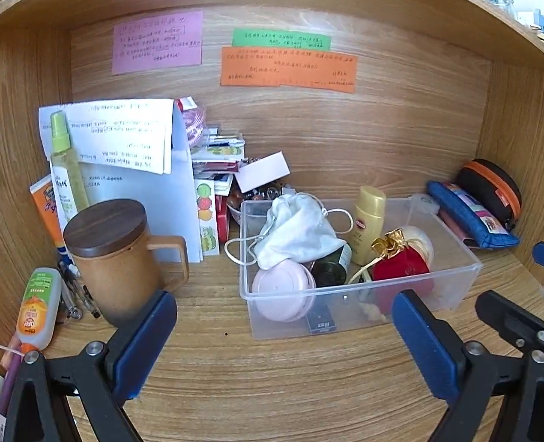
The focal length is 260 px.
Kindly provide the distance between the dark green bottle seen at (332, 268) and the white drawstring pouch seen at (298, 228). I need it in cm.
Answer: roughly 6.4 cm
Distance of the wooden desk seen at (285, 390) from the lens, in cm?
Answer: Around 19.6 cm.
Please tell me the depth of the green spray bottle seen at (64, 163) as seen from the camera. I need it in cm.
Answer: I'd estimate 22.0 cm.
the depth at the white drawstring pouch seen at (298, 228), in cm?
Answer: Maybe 25.9 cm.
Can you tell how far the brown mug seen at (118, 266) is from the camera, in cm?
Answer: The brown mug seen at (118, 266) sits about 19.7 cm away.
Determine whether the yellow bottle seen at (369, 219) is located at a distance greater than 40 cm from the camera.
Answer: nope
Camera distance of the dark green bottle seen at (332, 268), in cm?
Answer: About 28.0 cm.
